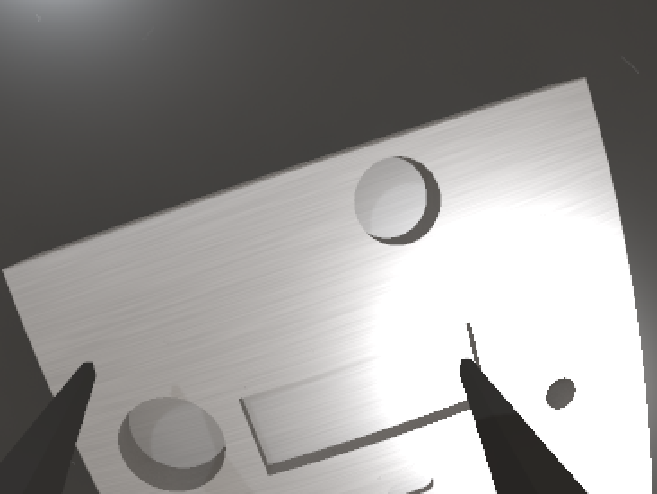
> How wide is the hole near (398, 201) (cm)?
2.6
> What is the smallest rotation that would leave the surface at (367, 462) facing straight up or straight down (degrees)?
0
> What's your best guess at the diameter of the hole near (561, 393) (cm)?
1.2
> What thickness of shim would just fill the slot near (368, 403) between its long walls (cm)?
2.9
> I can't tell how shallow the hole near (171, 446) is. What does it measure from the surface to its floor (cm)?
1.6
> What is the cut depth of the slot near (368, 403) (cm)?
0.7
